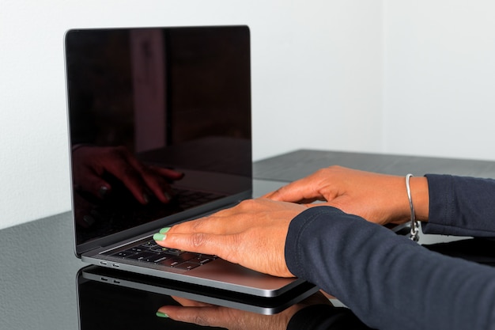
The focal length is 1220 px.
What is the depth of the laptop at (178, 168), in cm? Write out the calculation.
Opposite edges: (183, 27), (183, 282)
Real size: about 24.8 cm
Apparent size = 282 - 27 = 255 px
Distance = focal length * real size / apparent size = 1220 * 24.8 / 255 = 118.7 cm
